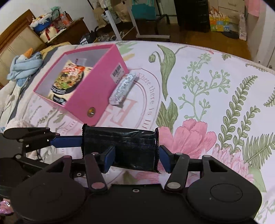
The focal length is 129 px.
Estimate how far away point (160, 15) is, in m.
1.103
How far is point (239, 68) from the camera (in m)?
0.263
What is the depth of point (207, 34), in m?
1.023
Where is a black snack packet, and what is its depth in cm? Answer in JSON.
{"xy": [119, 148], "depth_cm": 15.8}
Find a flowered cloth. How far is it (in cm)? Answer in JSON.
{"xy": [206, 86], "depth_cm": 27.0}
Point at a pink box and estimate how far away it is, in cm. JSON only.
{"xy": [103, 89], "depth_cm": 30.5}
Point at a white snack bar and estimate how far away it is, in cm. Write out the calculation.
Position in the image: (122, 88)
Opposite edges: (112, 105), (134, 72)
Span in pixels = sqrt((134 - 112)^2 + (105 - 72)^2) = 40 px
Physical span ≈ 10.5 cm
Distance = focal length * physical span / span in pixels = 129 * 10.5 / 40 = 33.9 cm
